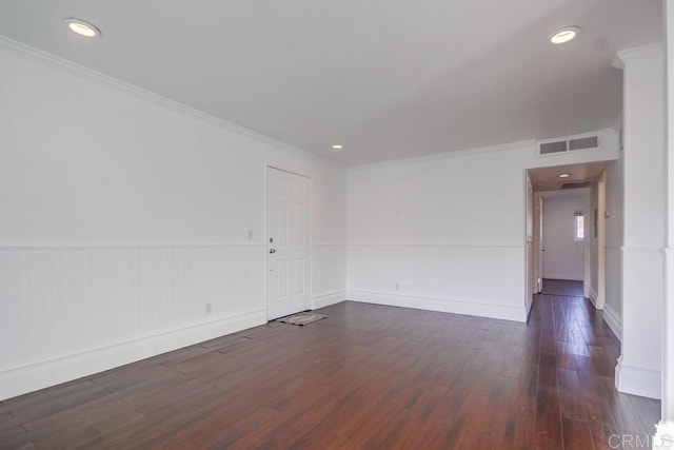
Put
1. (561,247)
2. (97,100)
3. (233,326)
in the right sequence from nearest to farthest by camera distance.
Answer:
(97,100) → (233,326) → (561,247)

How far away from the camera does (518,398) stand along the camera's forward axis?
2.40 meters

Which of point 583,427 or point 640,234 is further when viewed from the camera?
point 640,234

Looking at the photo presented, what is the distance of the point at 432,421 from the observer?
210 centimetres

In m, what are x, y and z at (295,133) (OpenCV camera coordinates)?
(-0.54, -1.19, 4.30)

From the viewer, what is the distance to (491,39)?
2268 mm

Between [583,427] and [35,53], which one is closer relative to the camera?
[583,427]

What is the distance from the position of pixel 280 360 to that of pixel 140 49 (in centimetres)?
280

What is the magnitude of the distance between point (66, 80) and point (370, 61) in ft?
8.03

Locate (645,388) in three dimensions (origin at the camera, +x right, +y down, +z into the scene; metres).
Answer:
(2.29, 1.21, 2.46)

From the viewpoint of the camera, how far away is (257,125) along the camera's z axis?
4039mm

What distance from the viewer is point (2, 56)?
2361 mm

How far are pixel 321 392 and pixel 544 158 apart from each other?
13.9 feet

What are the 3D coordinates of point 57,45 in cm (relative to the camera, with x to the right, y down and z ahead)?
(-203, -130, 240)

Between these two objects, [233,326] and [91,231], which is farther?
[233,326]

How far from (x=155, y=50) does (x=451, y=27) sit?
82.1 inches

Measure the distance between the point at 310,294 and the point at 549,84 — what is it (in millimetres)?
4107

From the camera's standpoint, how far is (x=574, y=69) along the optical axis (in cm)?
269

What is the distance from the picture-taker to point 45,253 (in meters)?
2.55

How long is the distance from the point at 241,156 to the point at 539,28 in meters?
3.26

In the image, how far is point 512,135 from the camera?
4352 millimetres

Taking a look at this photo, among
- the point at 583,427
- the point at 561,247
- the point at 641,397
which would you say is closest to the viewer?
the point at 583,427

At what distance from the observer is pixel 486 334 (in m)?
3.98
